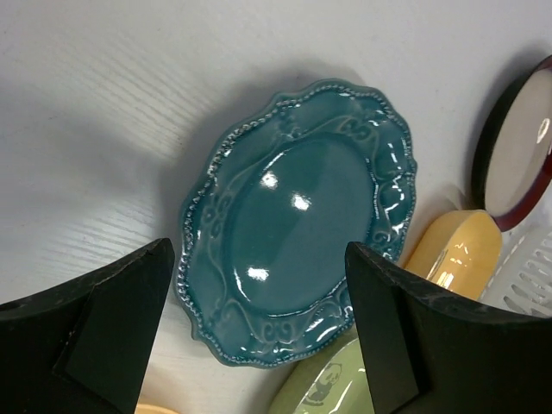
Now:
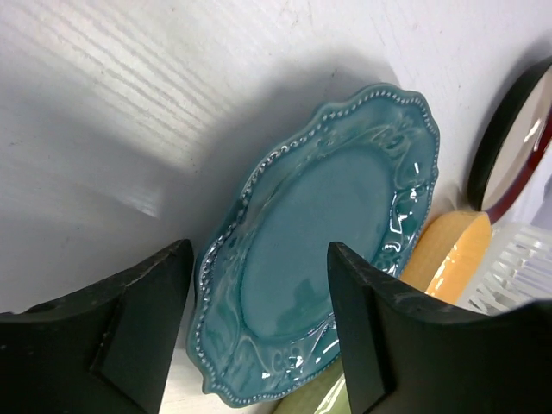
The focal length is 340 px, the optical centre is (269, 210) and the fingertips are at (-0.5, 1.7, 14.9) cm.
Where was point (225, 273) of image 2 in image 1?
[204, 228]
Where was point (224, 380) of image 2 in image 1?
[211, 331]
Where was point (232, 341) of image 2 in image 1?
[219, 298]
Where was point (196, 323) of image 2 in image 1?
[180, 267]
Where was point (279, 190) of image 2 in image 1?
[251, 165]
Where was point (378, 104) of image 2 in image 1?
[332, 96]
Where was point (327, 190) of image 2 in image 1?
[303, 173]
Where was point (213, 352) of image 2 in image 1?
[199, 299]
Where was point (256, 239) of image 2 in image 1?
[236, 207]
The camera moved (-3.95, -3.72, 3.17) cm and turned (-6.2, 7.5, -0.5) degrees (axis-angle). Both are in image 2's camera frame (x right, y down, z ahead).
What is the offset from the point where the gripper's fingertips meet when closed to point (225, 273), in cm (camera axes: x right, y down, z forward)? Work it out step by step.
In image 1: (204, 228)
Lens distortion: small
Corrected for the turn = (204, 228) rotated by (6.2, -7.5, 0.5) degrees = (156, 190)
Parallax in y = 190 - 273 = -83 px
Pixels from centre = 190 - 210 = -20 px
Depth = (focal length · move down - pixels from centre · move ahead) / parallax = (340 · (-3.72) - (-20) · 3.17) / (-83) = (-1264.8 - (-63.4)) / (-83) = -1201.4 / (-83) = 14.5 cm
Right of the camera = (x - centre x) · depth / focal length = (225 - 269) · 14.5 / 340 = -1.9 cm
Down from the camera = (y - centre y) · depth / focal length = (273 - 210) · 14.5 / 340 = 2.7 cm
Offset = (right, down, depth) - fingertips = (-1.9, 2.7, 14.5) - (-0.5, 1.7, 14.9) = (-1.4, 1.0, -0.4) cm
If I closed now, would that point be between the fingertips? yes
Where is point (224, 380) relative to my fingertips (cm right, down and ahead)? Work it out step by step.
In image 1: (211, 331)
Lens distortion: small
Corrected for the turn = (211, 331) rotated by (6.2, -7.5, 0.5) degrees = (166, 293)
Parallax in y = 293 - 380 = -87 px
Pixels from centre = 293 - 210 = 83 px
Depth = (focal length · move down - pixels from centre · move ahead) / parallax = (340 · (-3.72) - 83 · 3.17) / (-87) = (-1264.8 - 263.11) / (-87) = -1527.91 / (-87) = 17.6 cm
Right of the camera ≈ -2.3 cm
Down from the camera ≈ 9.0 cm
Offset = (right, down, depth) - fingertips = (-2.3, 9.0, 17.6) - (-0.5, 1.7, 14.9) = (-1.8, 7.3, 2.7) cm
If I closed now, would that point be between the fingertips? no
